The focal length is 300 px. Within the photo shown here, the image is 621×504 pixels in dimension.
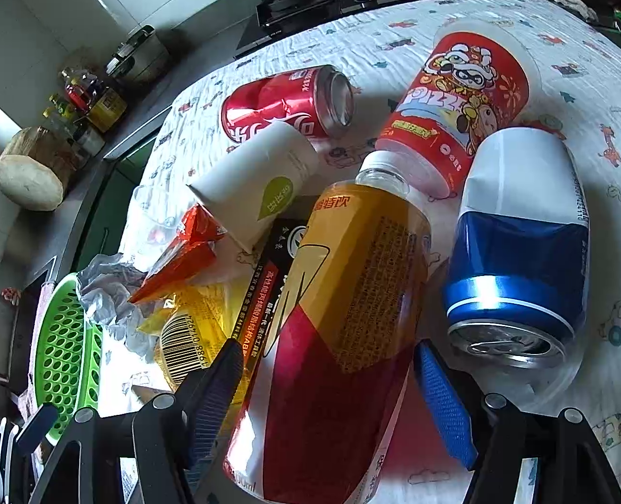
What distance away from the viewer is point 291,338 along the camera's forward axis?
104mm

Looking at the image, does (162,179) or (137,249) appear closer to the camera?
(137,249)

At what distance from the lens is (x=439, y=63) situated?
14.2 cm

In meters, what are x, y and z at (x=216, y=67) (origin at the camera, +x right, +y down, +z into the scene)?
(-0.218, -0.420, 0.553)

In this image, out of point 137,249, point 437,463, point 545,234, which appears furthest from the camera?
point 137,249

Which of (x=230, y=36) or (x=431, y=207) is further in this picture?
(x=230, y=36)

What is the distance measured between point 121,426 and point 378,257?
110mm

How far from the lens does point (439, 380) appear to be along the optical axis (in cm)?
8.2

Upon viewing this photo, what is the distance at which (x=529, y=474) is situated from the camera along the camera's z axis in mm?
87

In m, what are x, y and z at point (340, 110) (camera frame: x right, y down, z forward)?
(0.022, -0.112, 0.215)

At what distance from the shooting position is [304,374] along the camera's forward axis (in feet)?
0.316

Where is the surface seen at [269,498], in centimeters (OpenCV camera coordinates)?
(-1.6, 8.7, 7.7)

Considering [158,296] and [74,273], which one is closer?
[158,296]

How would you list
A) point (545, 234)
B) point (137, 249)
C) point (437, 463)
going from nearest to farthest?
point (545, 234)
point (437, 463)
point (137, 249)

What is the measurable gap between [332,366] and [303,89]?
0.624 ft

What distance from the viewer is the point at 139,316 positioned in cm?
21.1

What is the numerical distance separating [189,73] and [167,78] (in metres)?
0.158

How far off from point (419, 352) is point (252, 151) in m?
0.158

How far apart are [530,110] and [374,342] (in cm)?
24.0

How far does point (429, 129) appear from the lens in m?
0.139

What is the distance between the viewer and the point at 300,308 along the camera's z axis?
0.109m

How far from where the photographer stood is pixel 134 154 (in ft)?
2.118

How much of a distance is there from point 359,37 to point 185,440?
0.465m
